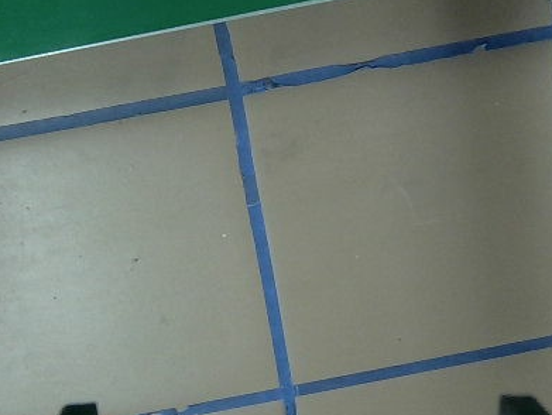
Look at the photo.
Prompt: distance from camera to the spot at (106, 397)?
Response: The camera is 513 mm from the spot at (106, 397).

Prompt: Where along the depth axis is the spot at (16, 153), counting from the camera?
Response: Around 458 mm.

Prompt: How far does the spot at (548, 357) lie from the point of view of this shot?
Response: 542 mm from the camera.

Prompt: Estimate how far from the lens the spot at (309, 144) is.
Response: Close to 477 mm.

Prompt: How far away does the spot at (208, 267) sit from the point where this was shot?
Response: Approximately 494 mm.

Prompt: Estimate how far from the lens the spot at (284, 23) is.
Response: It's 453 mm away.

